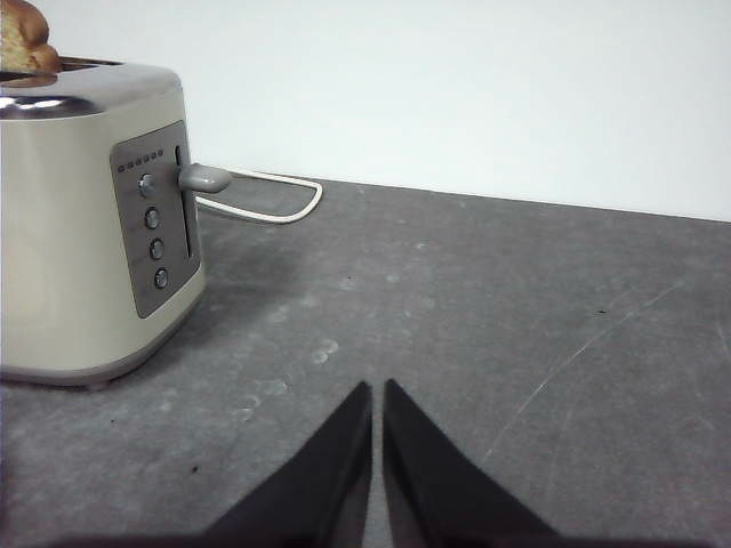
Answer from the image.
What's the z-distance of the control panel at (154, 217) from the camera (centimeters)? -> 32.3 cm
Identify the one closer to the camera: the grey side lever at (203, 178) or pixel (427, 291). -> the grey side lever at (203, 178)
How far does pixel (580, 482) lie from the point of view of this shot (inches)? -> 11.3 in
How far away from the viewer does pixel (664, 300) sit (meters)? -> 0.483 m
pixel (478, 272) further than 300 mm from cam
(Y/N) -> Y
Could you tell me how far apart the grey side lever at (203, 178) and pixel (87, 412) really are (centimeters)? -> 16.1 cm
